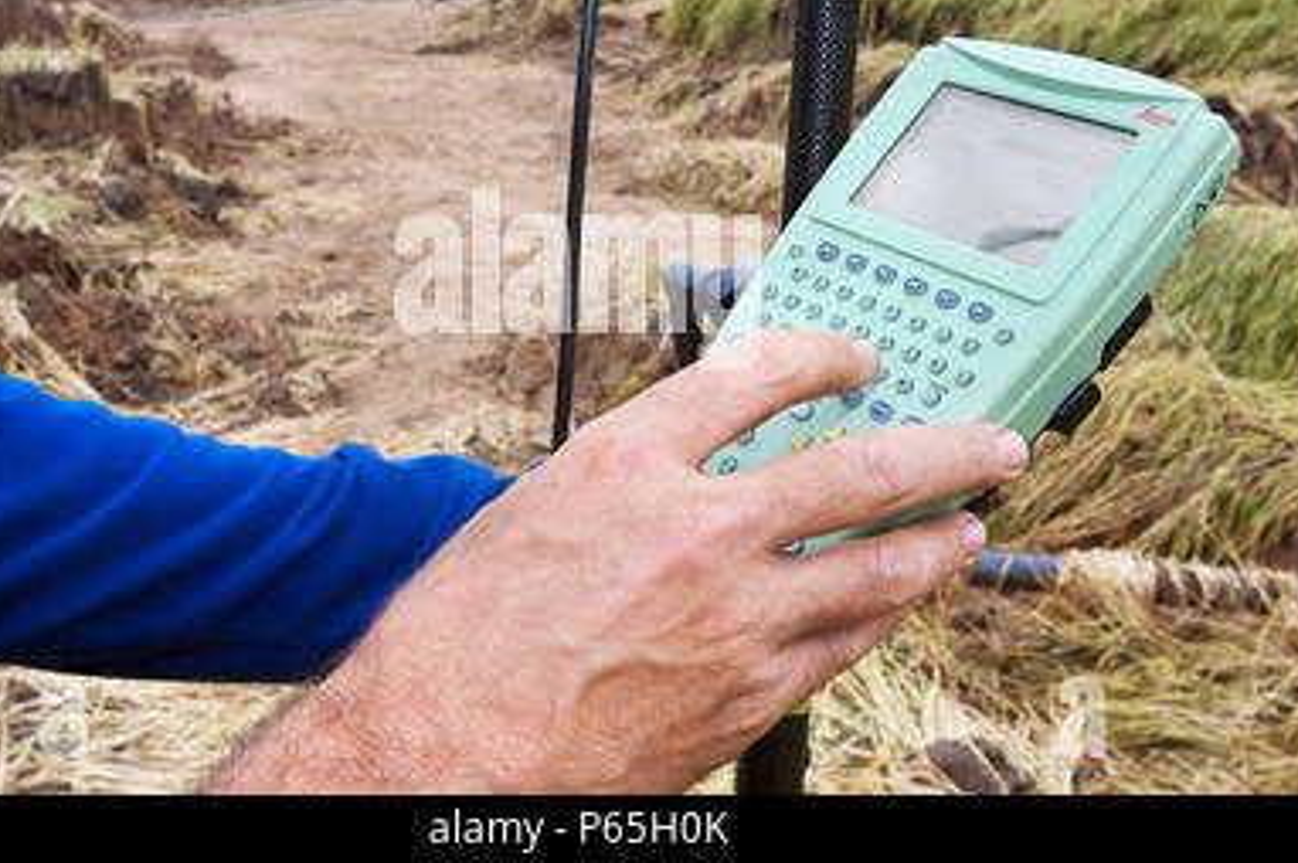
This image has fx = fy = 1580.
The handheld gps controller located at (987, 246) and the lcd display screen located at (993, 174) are 2.5 centimetres apart.
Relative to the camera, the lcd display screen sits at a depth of 47.2 centimetres.
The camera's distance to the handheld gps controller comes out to 46.0 centimetres.
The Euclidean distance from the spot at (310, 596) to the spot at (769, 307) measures 19.8 centimetres.
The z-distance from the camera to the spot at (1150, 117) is 44.4 centimetres.
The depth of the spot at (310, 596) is 55.0 centimetres.
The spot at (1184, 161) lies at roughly 43.3 centimetres from the camera.
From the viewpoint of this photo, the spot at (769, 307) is 47.0 centimetres away.
